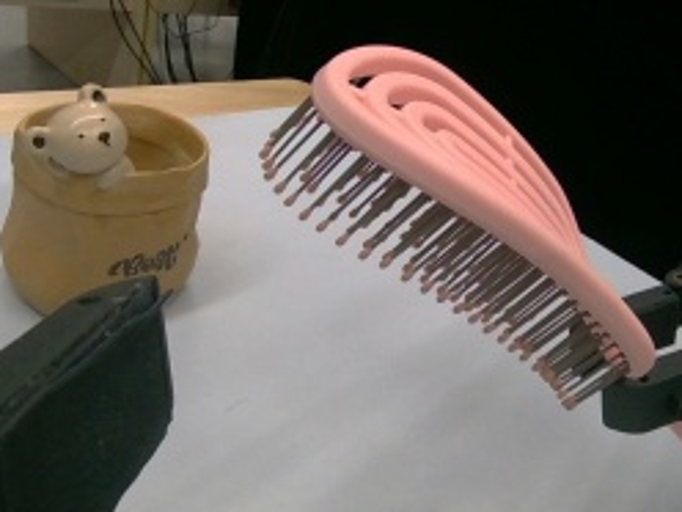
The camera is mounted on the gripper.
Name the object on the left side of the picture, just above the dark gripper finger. a ceramic pot with a bear figure
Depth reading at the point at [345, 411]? 10.9 inches
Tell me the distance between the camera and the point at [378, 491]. 9.7 inches
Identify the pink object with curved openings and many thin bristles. a hairbrush
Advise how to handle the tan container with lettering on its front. Grip it gently and avoid dropping it.
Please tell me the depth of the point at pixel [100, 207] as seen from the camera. 9.7 inches
